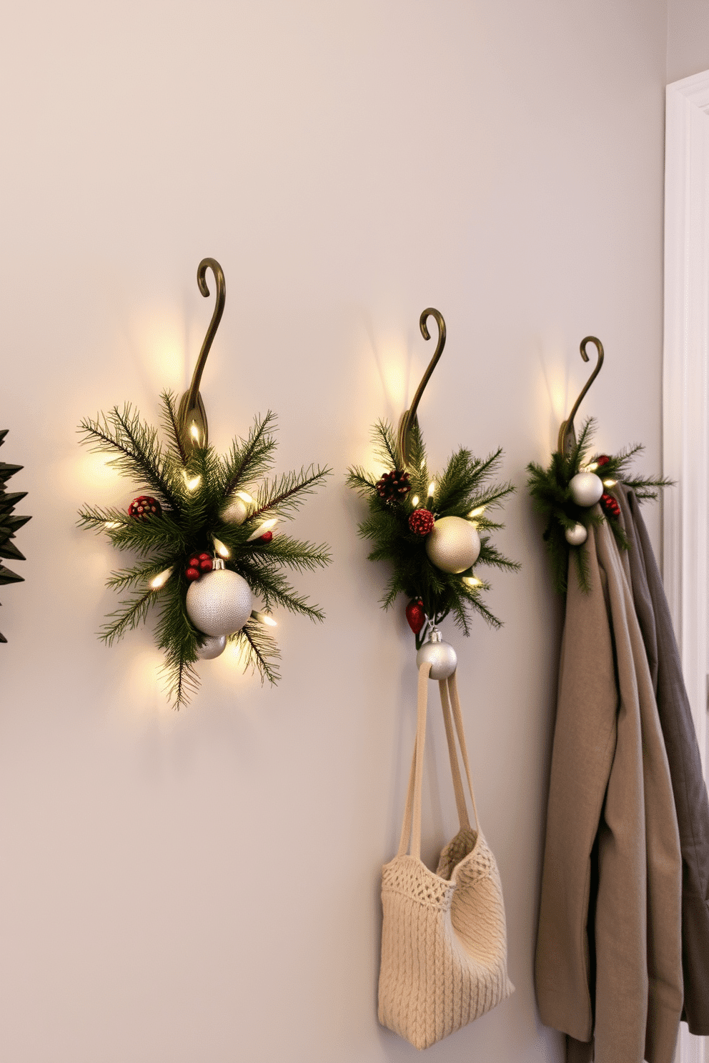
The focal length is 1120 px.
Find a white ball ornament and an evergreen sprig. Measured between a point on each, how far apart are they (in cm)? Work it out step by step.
White ball ornament: pixel (219, 601), depth ≈ 108.9 cm
Evergreen sprig: pixel (198, 531), depth ≈ 112.6 cm
Gap in the image plane ≈ 7.3 cm
Depth gap = 112.6 - 108.9 = 3.7 cm
Total distance = √(gap in the image plane² + depth gap²) = √(7.3² + 3.7²) = 8.2 cm
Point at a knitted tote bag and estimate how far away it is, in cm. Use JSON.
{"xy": [442, 911], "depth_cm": 127.2}
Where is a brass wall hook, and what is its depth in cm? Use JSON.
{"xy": [192, 396], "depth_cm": 116.8}
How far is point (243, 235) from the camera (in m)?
1.241
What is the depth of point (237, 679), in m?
1.223
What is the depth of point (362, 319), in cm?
136.6
